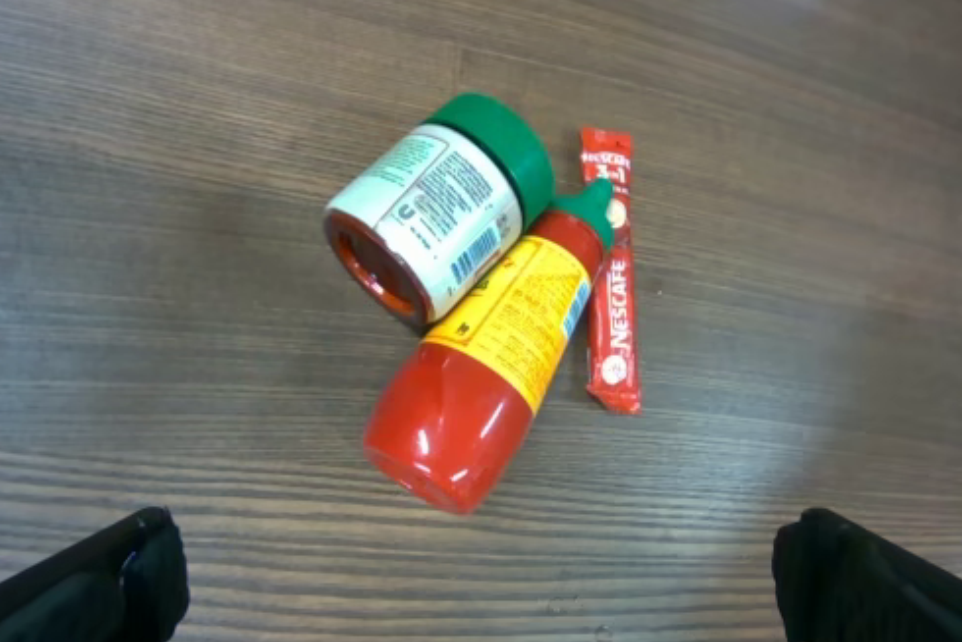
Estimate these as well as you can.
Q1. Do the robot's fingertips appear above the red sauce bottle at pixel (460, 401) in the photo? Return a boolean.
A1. false

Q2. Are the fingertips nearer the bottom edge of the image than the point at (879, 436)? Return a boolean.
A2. true

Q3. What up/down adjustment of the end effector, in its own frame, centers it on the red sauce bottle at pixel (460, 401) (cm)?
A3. 6.4 centimetres down

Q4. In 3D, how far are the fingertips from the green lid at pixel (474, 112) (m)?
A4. 0.208 metres

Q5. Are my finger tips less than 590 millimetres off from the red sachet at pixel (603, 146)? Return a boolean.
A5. true

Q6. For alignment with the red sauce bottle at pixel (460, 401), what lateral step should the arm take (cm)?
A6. 1.1 centimetres to the left

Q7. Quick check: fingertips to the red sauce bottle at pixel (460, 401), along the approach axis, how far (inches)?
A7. 5.3 inches

